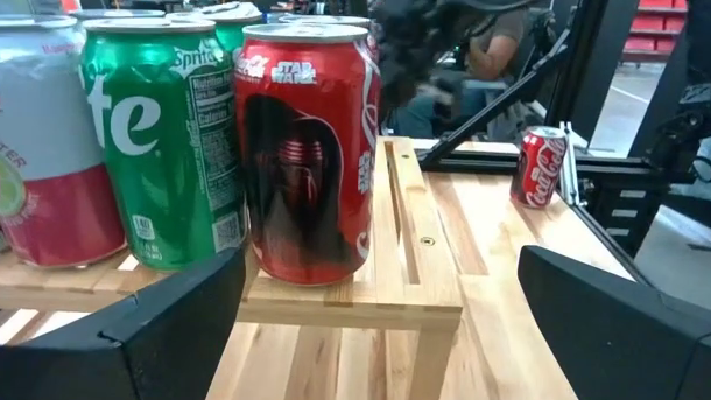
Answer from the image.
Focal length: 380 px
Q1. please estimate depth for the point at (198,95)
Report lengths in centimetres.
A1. 15.8 cm

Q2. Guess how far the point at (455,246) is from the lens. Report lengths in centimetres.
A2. 53.0 cm

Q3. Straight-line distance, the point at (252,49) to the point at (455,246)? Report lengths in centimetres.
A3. 44.2 cm

